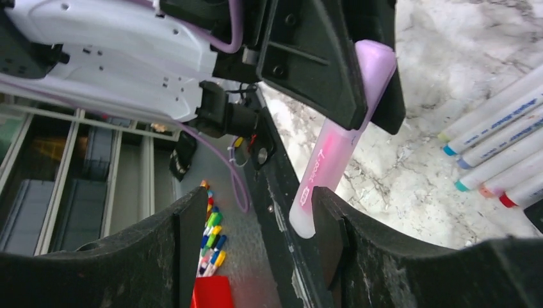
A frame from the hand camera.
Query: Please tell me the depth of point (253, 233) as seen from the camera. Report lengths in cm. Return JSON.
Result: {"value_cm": 51.2}
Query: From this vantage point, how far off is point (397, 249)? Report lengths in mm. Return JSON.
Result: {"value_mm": 63}
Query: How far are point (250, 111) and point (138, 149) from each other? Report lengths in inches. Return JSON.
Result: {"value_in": 97.8}
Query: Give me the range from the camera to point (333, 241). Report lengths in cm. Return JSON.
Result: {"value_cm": 10.1}
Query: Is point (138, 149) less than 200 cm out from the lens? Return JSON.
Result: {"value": false}
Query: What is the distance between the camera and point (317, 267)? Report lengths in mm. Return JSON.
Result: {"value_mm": 371}
